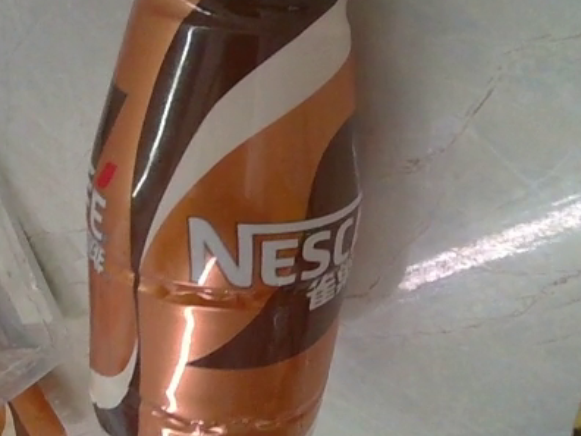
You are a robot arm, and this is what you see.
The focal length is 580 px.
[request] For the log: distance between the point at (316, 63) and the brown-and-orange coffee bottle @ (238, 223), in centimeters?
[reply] 3
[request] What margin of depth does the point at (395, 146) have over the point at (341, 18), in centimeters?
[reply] 3
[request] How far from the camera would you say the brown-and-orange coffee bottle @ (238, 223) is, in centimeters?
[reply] 10
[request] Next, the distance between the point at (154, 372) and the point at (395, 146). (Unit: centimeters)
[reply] 7
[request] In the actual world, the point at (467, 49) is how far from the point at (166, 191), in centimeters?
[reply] 6
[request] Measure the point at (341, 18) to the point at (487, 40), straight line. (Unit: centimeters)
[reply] 3
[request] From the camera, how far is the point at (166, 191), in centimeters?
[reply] 10
